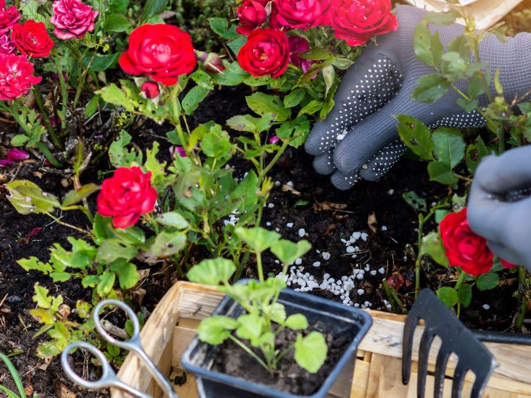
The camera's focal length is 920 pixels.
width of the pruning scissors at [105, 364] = 0.075 meters
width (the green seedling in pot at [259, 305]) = 0.090 meters
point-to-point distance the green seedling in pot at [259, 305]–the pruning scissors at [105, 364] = 0.106 meters
